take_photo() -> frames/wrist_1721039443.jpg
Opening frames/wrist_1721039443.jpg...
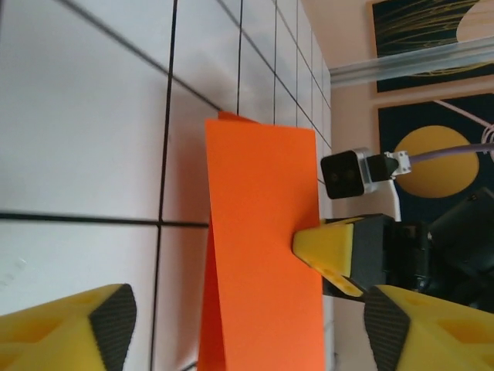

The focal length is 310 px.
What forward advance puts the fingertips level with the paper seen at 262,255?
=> For the fingertips to be even with the paper seen at 262,255, the arm must advance 8.4 centimeters.
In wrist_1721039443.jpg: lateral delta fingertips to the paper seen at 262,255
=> The left/right displacement of the paper seen at 262,255 relative to the tool tip is 0.9 centimeters right.
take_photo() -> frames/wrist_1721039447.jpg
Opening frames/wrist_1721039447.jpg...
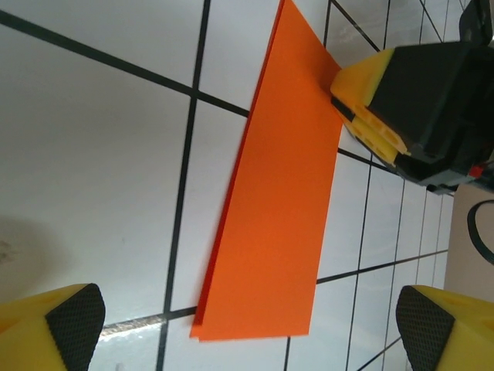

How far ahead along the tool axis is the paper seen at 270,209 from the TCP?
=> Depth-wise, along the approach, the paper seen at 270,209 lies in front of the fingers by 8.7 centimeters.
